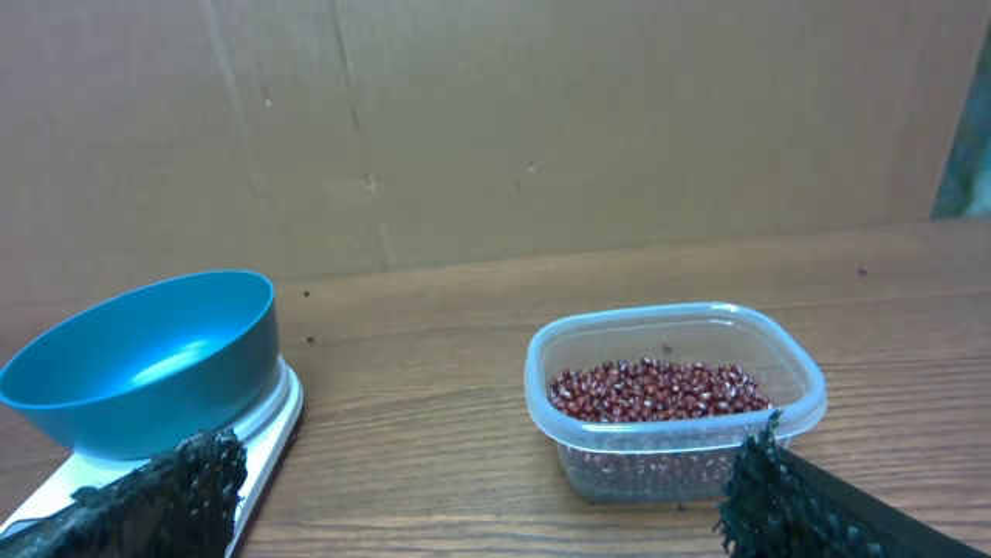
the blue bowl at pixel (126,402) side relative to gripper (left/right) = left
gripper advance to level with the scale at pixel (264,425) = 21 centimetres
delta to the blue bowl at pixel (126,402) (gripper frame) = left 21 centimetres, down 11 centimetres and forward 15 centimetres
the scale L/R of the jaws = left
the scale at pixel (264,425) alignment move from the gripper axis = left 16 centimetres and down 17 centimetres
